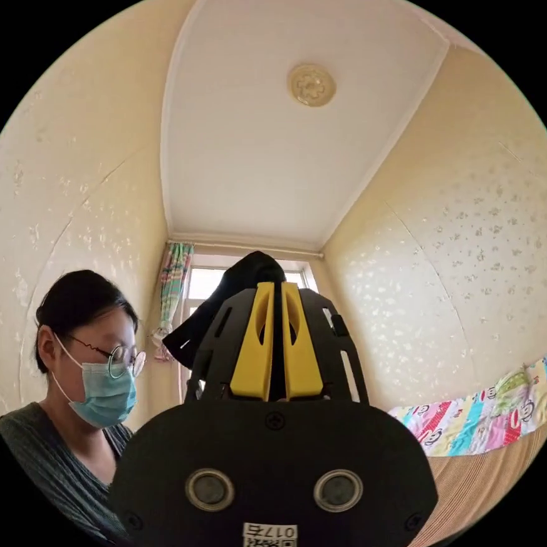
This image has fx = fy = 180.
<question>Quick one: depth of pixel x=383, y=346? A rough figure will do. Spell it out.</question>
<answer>one hundred eighty-three centimetres</answer>
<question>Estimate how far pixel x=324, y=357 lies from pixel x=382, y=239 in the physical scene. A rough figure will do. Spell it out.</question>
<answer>two hundred thirty-three centimetres</answer>
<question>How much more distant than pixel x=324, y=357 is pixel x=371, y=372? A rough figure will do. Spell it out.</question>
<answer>one hundred eighty-six centimetres</answer>
